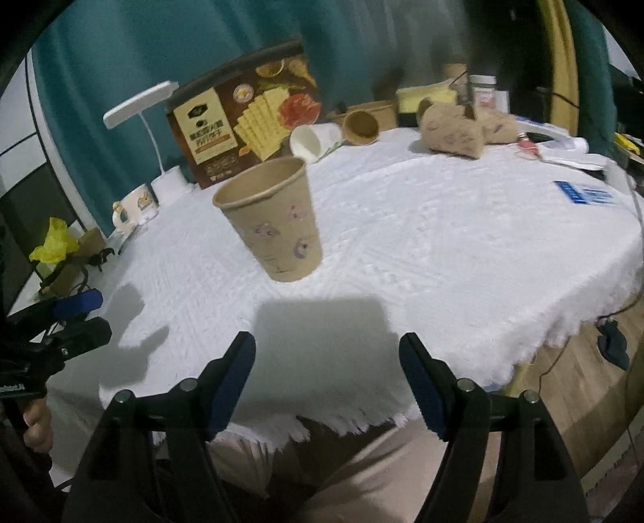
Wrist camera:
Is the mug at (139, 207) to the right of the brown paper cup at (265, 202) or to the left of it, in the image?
left

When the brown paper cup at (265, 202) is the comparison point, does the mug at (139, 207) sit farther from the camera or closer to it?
farther

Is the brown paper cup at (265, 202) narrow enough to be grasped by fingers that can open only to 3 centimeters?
no

